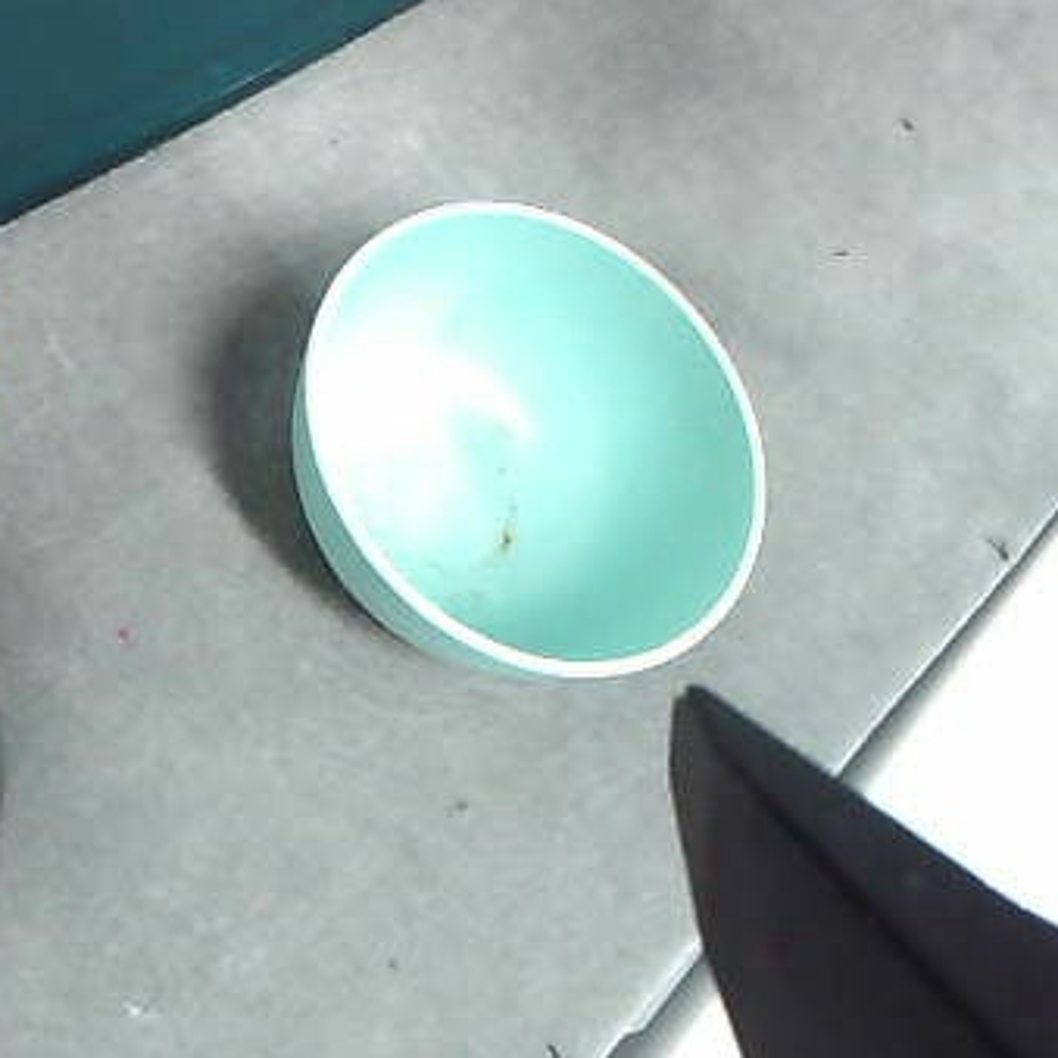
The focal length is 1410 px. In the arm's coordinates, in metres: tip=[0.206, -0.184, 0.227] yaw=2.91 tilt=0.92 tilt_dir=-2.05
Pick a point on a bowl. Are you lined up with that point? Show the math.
Bowl: pixel (535, 441)
Where the gripper would land, going straight down: (41, 1017)
Gap right in the picture ≈ 0.122 m
Gap up in the picture ≈ 0.152 m
Picture right, in the arm's axes = (cos(yaw), sin(yaw)) = (cos(2.91), sin(2.91)) = (-0.973, 0.230)
Picture up, in the arm's axes = (-sin(yaw), cos(yaw)) = (-0.230, -0.973)
Move = gap right × picture right + gap up × picture up = 0.122 × (-0.973, 0.230) + 0.152 × (-0.230, -0.973) = (-0.154, -0.120) m
Target = tip + move = (0.206, -0.184) + (-0.154, -0.120) = (0.052, -0.304) m
Length of the move = √((-0.154)² + (-0.120)²) = 0.195 m
Lined up (within 0.02 m)? 0.195 ≥ 0.02, so no
